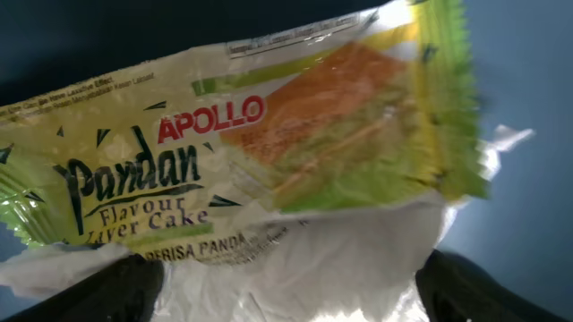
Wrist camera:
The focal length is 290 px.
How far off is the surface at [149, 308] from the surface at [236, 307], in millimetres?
28 mm.
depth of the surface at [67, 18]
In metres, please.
0.091 m.
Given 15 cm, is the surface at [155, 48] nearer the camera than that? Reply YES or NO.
YES.
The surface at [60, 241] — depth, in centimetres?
8.9 cm.
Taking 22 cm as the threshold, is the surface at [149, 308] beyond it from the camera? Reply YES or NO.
NO.
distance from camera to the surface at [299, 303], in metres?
0.099 m.
